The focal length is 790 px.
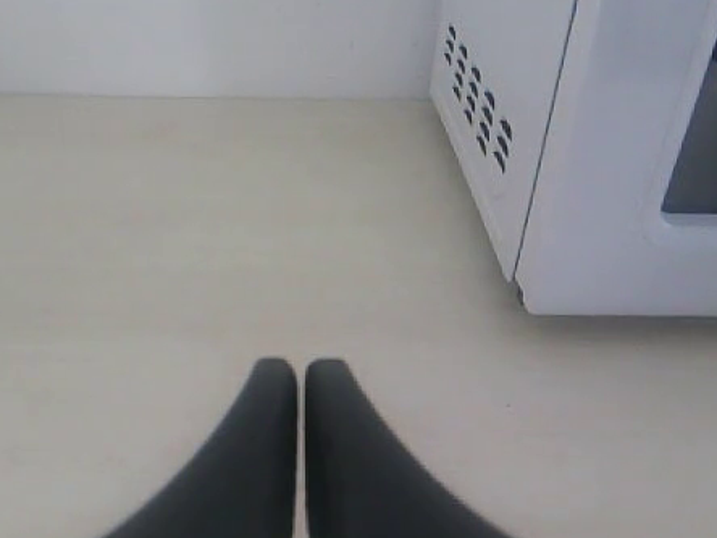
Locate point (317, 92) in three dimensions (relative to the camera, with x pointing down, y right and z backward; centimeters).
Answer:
(-14.7, -3.4, -65.7)

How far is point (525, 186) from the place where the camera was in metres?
0.414

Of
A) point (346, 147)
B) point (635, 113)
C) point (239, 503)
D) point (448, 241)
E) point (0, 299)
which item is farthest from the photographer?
point (346, 147)

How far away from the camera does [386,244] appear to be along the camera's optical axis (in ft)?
1.617

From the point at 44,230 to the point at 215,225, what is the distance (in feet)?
0.345

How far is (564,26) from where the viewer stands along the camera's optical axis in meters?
0.361

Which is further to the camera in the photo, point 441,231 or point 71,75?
point 71,75

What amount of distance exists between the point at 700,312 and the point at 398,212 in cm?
19.0

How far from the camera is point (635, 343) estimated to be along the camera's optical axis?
0.431 metres

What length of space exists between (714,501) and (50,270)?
0.353 m

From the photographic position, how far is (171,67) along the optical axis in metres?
0.630

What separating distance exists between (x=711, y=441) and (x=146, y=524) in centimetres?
35.9

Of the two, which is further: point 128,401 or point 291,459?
point 128,401

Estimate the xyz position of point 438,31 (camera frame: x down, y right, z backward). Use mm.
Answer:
(-184, 62, -616)

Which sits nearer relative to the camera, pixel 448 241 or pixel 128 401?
pixel 128 401

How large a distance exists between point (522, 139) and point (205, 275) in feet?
0.626

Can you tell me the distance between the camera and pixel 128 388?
379 mm

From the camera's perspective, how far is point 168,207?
0.513 metres

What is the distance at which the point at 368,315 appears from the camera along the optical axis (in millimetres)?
435

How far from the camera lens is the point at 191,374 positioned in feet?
1.279

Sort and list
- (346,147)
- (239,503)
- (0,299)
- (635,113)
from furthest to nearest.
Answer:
(346,147) → (0,299) → (635,113) → (239,503)

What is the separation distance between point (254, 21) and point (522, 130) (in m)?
0.285

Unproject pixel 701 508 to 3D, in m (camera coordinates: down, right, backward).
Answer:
(0.099, 0.141, -0.347)
